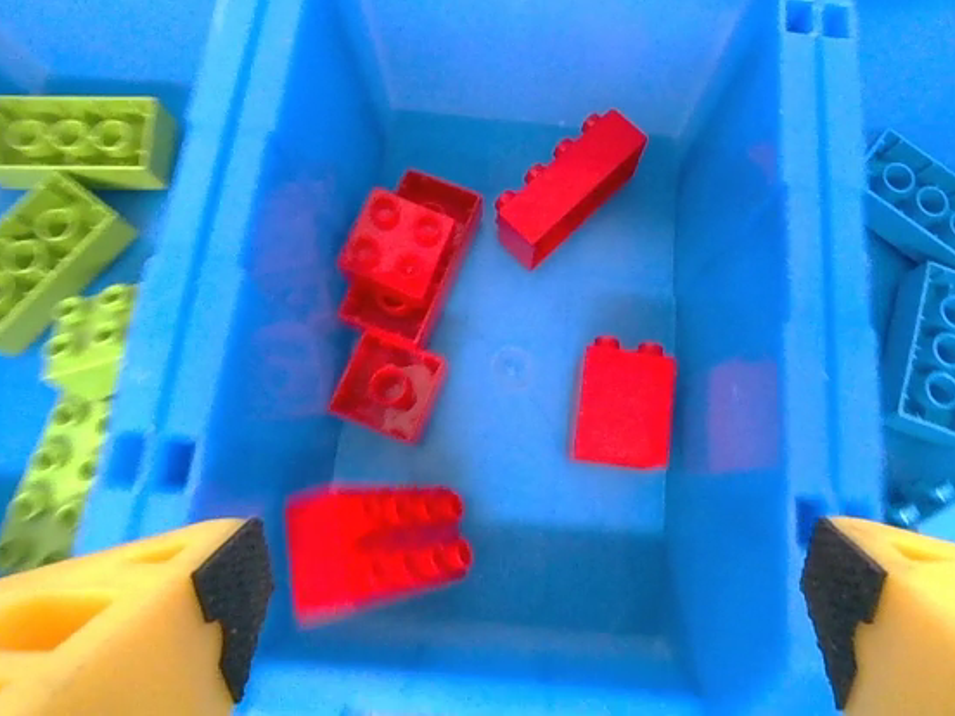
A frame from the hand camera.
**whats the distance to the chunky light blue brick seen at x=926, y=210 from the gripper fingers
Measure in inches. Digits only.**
10.0

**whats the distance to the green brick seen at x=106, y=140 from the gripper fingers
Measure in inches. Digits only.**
10.1

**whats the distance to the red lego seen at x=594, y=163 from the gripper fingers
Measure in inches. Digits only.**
7.3

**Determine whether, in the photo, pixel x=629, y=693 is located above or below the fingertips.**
below

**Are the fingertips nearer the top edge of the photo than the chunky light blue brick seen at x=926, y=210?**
no

